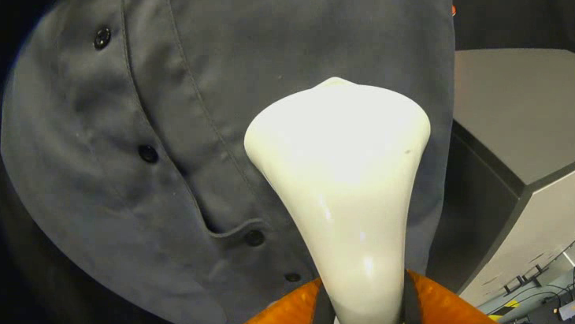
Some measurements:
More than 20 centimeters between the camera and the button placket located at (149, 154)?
Nope.
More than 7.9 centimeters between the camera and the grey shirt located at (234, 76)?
Yep.
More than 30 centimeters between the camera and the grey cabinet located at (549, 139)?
Nope.
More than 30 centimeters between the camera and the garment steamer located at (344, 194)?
Nope.
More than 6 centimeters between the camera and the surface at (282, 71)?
Yep.
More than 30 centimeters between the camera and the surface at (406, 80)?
Nope.
